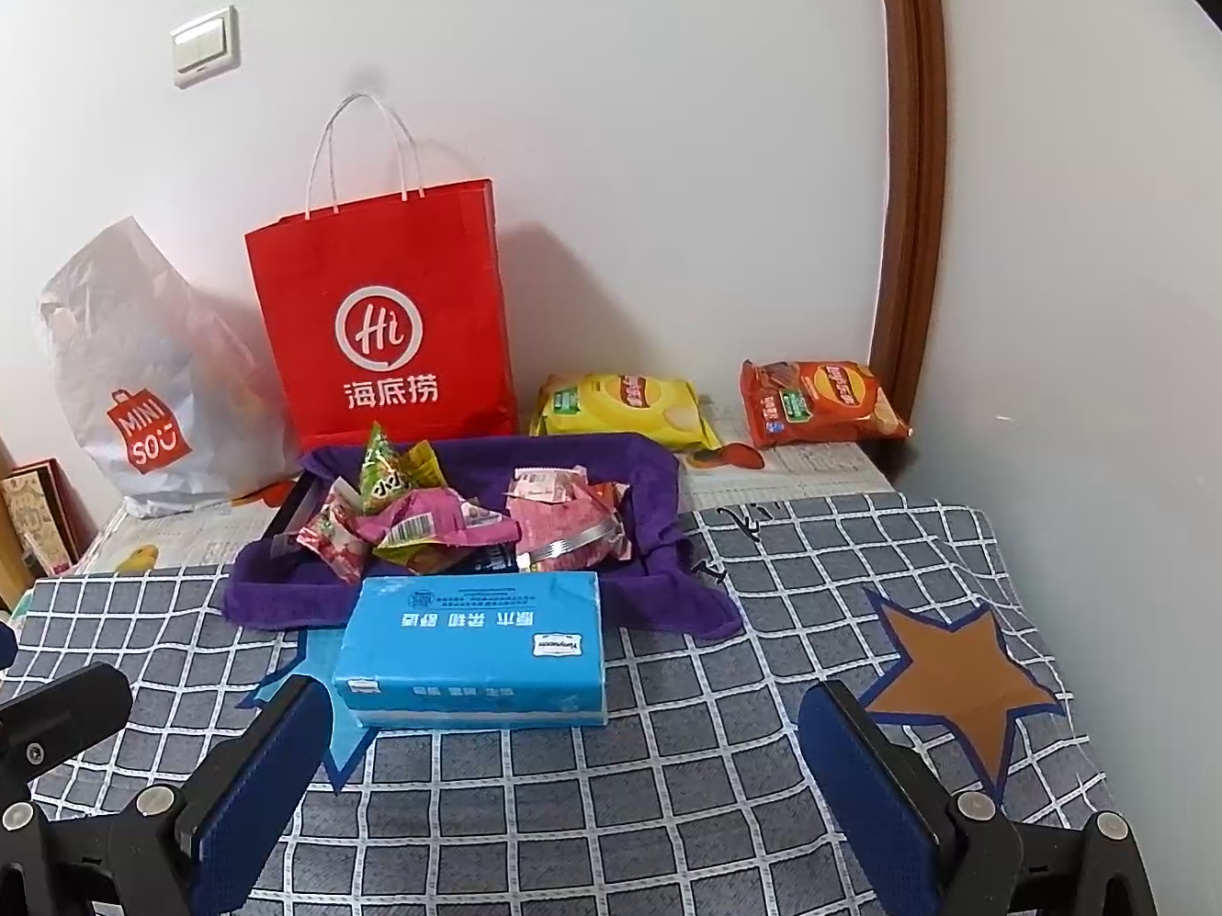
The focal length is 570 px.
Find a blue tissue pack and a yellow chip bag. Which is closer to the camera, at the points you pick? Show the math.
Blue tissue pack: pixel (435, 652), depth ≈ 30.8 cm
Yellow chip bag: pixel (659, 408), depth ≈ 57.2 cm
Comparison: 30.8 < 57.2
Closer to the camera: blue tissue pack
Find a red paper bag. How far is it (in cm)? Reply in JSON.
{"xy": [379, 296], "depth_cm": 45.9}
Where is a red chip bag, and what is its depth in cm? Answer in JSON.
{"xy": [792, 400], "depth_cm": 57.7}
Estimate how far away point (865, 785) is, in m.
0.079
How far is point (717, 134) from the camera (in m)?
0.491
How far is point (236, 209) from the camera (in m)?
0.493
